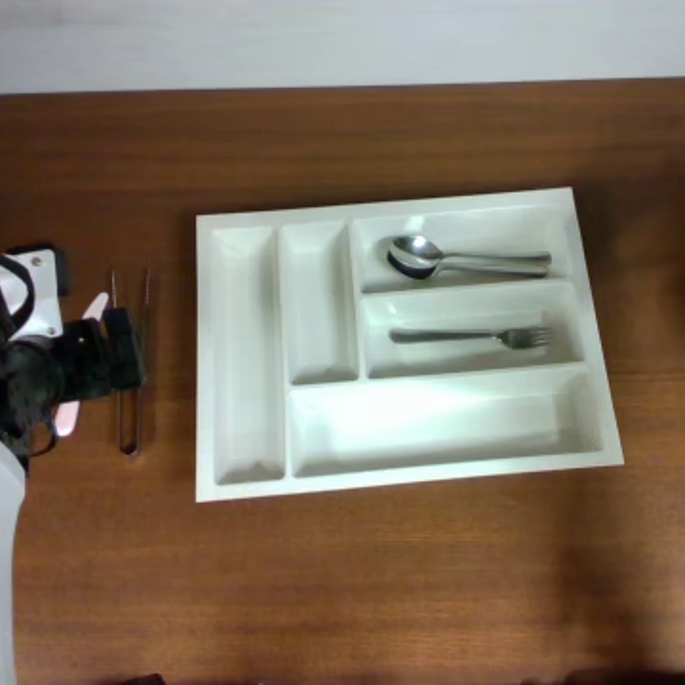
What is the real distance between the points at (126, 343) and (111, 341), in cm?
1.3
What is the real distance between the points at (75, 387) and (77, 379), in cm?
0.7
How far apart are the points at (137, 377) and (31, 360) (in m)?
0.100
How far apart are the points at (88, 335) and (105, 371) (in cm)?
3.2
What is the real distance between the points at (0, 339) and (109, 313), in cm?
11.5
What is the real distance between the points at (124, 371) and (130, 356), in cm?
1.4
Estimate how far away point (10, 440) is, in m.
0.535
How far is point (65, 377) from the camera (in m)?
0.681
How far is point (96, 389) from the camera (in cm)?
70.4
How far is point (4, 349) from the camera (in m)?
0.652
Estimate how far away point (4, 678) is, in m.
0.441
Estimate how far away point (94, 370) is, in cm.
70.1
